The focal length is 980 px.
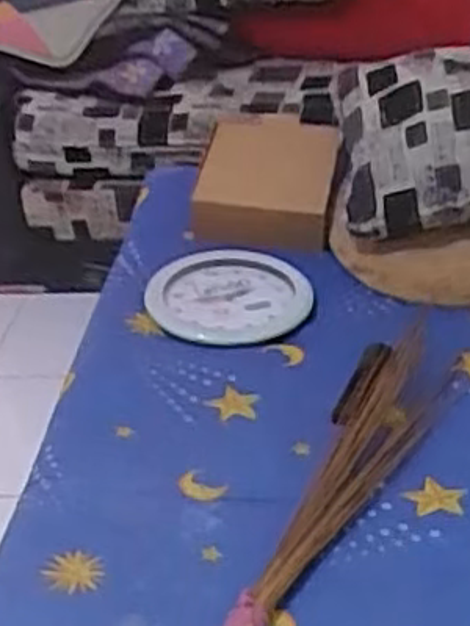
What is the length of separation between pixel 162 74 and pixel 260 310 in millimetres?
596

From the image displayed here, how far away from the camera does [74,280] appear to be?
2.18 meters

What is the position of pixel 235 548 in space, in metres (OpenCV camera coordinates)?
(0.001, 0.292, 1.194)

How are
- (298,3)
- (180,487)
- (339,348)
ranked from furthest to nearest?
(298,3) → (339,348) → (180,487)

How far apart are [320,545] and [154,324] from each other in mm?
564

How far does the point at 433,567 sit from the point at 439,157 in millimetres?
732

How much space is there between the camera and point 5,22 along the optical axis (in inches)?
81.46

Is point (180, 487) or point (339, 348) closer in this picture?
point (180, 487)

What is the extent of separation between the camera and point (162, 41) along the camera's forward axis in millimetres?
1972

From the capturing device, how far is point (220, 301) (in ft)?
5.43

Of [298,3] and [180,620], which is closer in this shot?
[180,620]

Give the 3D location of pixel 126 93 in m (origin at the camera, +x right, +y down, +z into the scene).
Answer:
(-0.212, -0.422, 1.975)

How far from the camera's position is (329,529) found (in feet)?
3.96

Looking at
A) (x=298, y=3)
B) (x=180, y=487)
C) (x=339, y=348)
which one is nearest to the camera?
(x=180, y=487)

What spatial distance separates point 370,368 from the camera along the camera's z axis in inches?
57.61

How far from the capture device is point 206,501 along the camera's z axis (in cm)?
128.9

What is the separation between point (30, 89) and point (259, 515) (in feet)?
3.58

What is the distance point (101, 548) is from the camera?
3.964 ft

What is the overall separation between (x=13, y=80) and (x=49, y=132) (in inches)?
4.58

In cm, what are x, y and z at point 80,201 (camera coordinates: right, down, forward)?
(-31.9, -22.8, 207.5)

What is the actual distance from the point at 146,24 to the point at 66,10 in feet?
0.50

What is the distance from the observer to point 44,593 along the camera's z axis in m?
1.13

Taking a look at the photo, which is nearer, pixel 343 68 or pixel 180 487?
pixel 180 487
